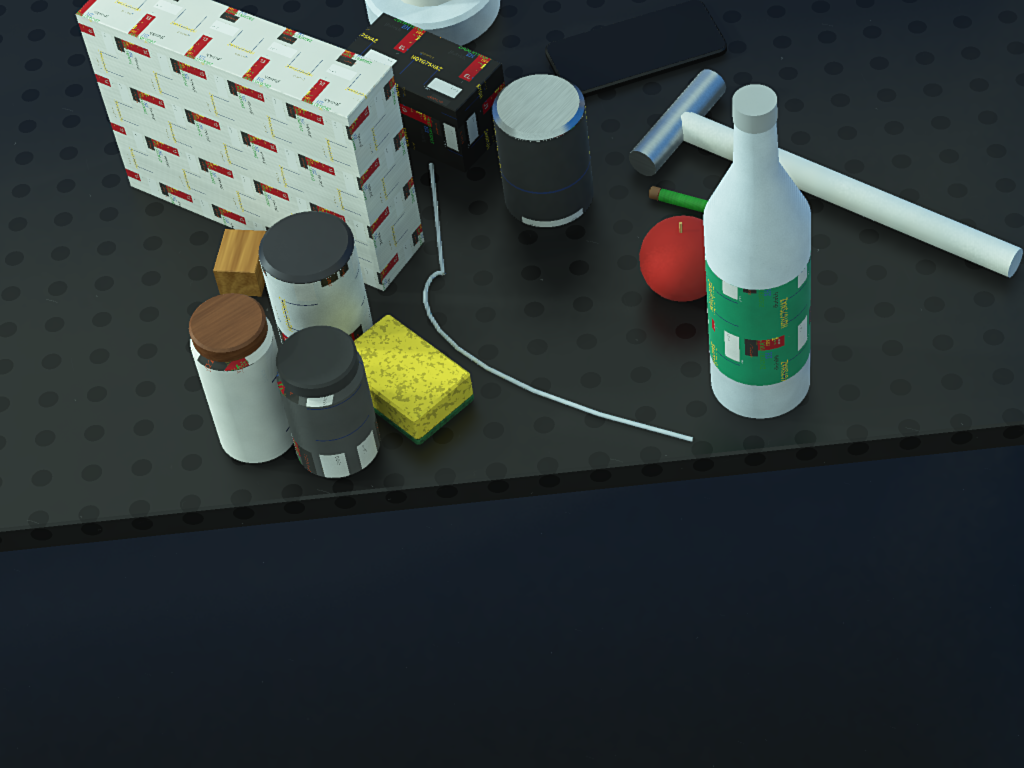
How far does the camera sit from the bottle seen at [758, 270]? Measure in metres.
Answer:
1.7
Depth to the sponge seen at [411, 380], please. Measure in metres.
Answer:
1.8
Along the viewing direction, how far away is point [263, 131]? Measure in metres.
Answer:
1.8
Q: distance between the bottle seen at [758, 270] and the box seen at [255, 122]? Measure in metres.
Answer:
0.4
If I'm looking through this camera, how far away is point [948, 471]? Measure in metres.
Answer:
2.6
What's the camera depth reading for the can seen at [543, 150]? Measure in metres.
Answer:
1.9
